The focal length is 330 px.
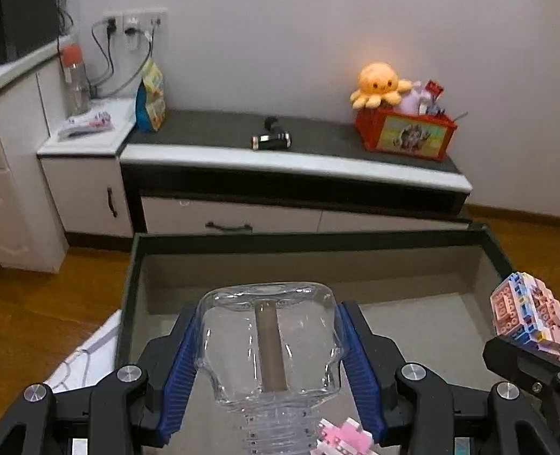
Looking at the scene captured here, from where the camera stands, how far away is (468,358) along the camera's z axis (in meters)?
0.216

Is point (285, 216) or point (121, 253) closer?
point (285, 216)

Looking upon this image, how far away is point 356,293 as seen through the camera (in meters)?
0.249

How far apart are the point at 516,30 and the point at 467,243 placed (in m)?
1.369

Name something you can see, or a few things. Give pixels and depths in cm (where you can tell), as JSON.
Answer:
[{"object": "red toy box", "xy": [408, 133], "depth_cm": 104.7}, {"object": "orange plush octopus", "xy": [377, 84], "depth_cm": 97.7}, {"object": "grey tray", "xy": [167, 284], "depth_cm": 21.7}, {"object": "clear plastic skull-shaped bottle", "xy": [272, 348]}]

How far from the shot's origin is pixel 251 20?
0.963m

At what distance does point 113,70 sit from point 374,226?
109.4cm

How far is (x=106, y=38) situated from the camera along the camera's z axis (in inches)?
36.50

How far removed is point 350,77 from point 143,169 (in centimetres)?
79.3

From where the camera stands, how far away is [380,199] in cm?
104.1

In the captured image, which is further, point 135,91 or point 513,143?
point 513,143

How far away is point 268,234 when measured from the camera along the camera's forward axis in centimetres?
21.3

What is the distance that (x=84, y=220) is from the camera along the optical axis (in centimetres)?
102.7

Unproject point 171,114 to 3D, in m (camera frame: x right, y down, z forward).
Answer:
(-0.395, -0.412, 1.118)

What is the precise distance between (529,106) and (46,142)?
1.994 metres

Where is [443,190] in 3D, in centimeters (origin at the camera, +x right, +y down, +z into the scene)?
(54.5, -12.2, 100.7)

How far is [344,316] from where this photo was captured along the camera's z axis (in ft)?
0.373

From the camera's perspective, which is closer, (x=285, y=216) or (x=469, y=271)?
(x=469, y=271)
